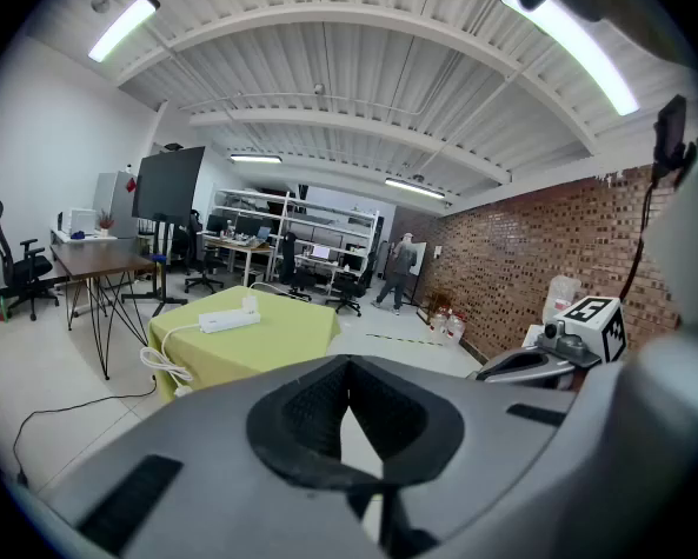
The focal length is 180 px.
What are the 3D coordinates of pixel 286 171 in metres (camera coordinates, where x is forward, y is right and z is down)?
(3.720, -1.497, -2.604)

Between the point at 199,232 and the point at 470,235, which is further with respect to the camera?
the point at 470,235

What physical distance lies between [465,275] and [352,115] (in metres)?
3.164

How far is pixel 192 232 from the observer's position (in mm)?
1958

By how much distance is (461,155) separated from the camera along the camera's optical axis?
1928 millimetres

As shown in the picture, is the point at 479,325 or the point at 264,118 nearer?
the point at 264,118

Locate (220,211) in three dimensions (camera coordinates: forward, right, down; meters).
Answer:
(3.664, -3.193, -1.683)

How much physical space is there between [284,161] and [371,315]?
12.448ft

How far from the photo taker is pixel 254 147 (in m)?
3.082

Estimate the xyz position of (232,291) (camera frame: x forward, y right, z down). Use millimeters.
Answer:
(843, -618, 67)

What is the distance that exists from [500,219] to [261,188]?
6.190m

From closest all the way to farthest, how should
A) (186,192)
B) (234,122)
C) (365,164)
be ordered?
(186,192)
(234,122)
(365,164)

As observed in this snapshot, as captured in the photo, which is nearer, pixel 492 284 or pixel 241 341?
pixel 241 341

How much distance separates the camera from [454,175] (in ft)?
8.983

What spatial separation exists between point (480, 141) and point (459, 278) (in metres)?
2.323

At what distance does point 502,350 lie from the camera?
1833 mm

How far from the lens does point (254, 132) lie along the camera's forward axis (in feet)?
8.138

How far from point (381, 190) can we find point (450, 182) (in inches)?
59.38

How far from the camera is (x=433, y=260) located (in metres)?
4.184

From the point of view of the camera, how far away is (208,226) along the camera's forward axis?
10.505 ft

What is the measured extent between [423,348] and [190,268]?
4344mm

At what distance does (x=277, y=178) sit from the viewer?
379.5cm

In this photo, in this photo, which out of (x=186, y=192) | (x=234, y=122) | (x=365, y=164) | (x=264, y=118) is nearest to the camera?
(x=186, y=192)
